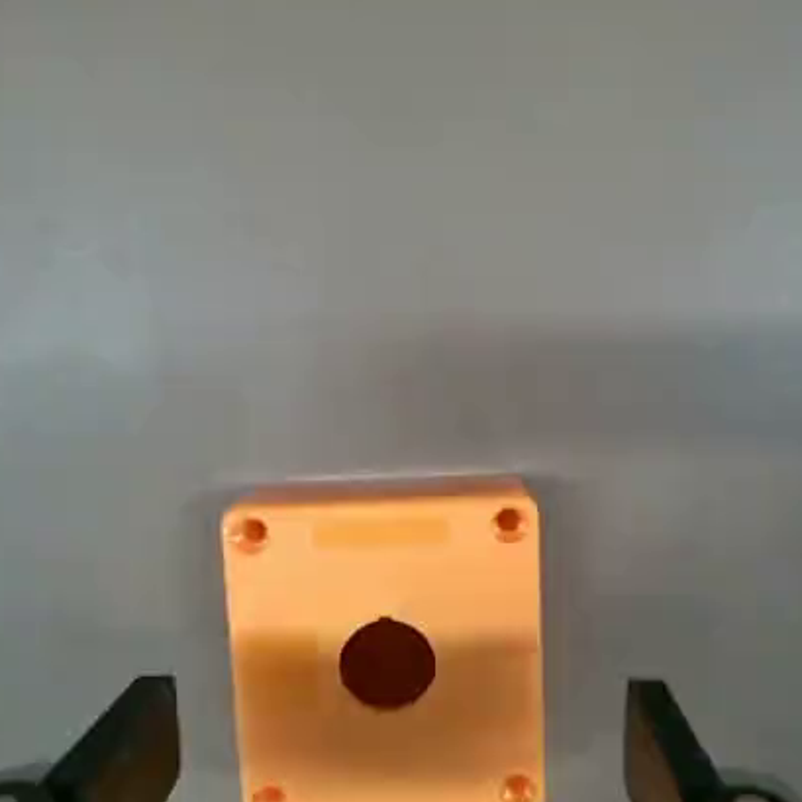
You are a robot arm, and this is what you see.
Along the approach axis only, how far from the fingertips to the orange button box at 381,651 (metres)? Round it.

0.02 metres

